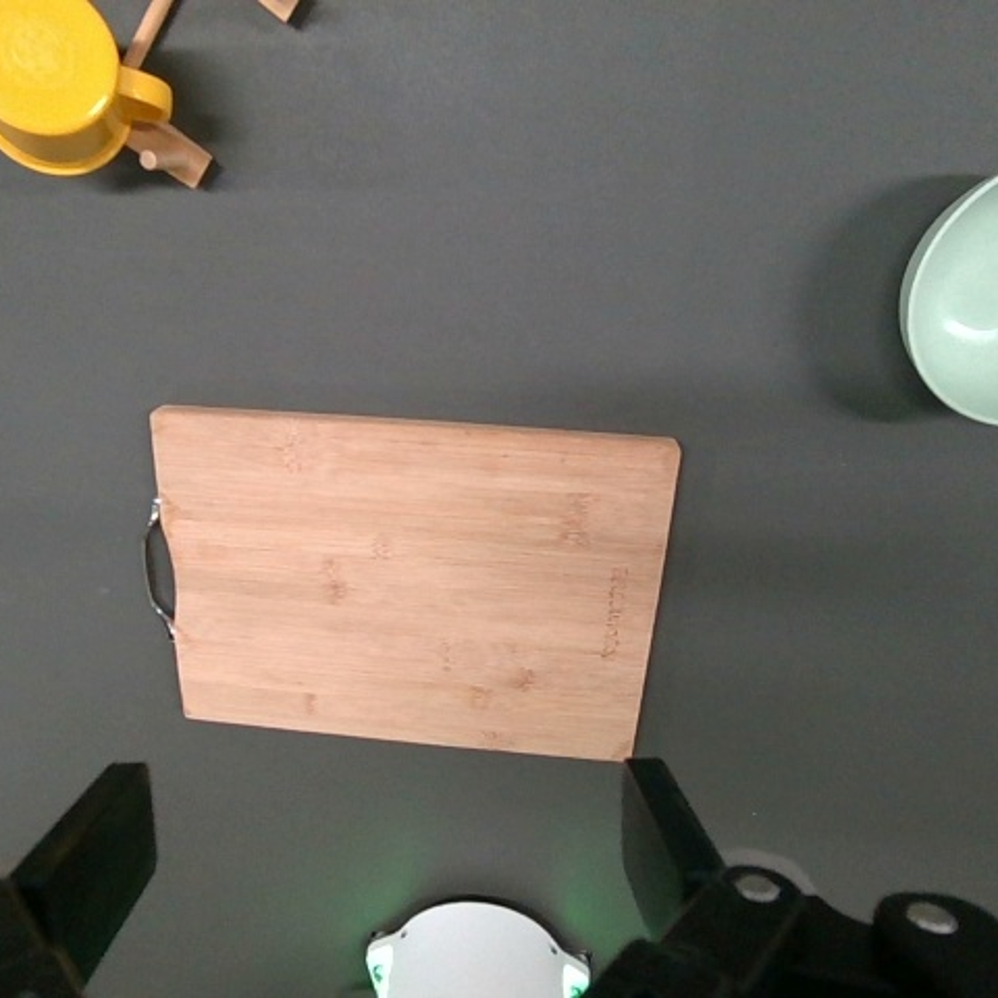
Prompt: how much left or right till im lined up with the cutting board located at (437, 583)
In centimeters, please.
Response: right: 0.8 centimeters

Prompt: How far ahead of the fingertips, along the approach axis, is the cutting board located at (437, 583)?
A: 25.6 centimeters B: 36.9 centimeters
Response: B

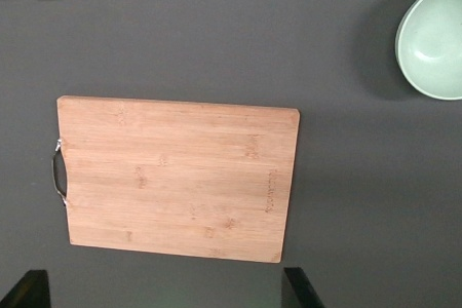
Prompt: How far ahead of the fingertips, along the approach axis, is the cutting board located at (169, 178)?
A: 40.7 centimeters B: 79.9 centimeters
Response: A

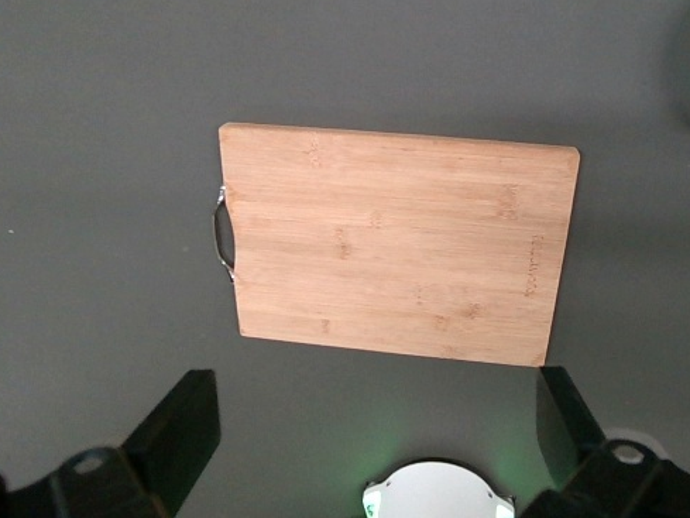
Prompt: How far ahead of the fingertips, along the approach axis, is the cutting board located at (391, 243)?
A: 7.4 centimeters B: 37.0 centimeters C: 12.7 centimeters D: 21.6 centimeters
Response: B

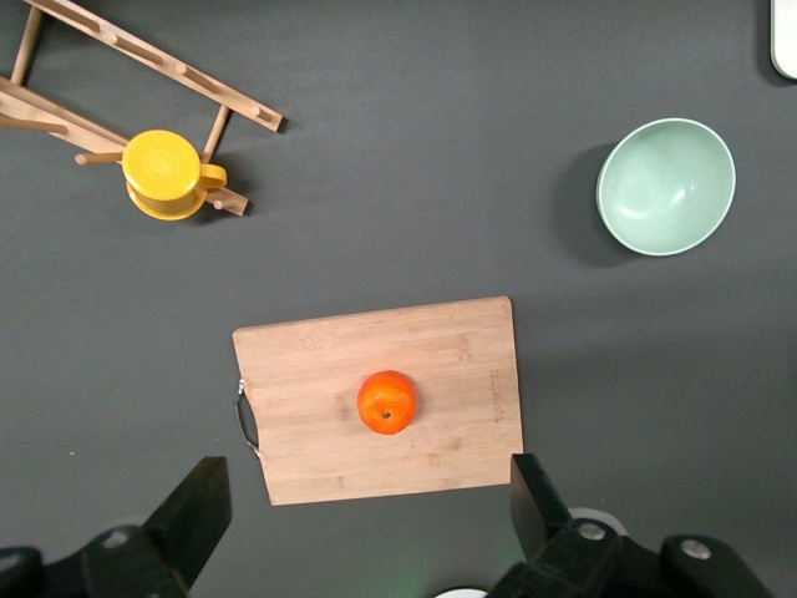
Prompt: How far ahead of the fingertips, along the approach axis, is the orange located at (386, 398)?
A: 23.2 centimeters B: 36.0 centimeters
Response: B

